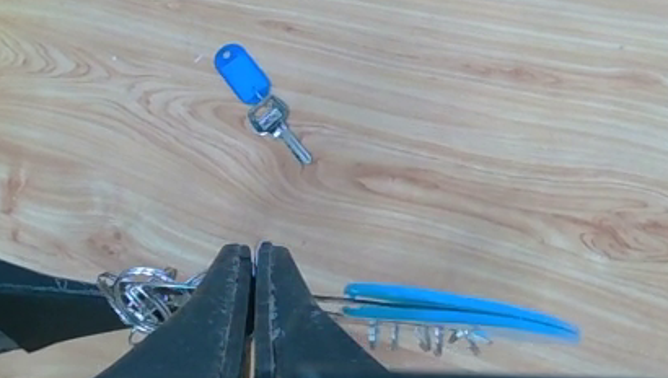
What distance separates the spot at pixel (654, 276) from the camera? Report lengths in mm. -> Close to 377 mm.
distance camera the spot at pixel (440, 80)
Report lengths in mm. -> The camera is 426 mm from the spot at pixel (440, 80).
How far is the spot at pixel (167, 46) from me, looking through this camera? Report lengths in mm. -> That's 469 mm.
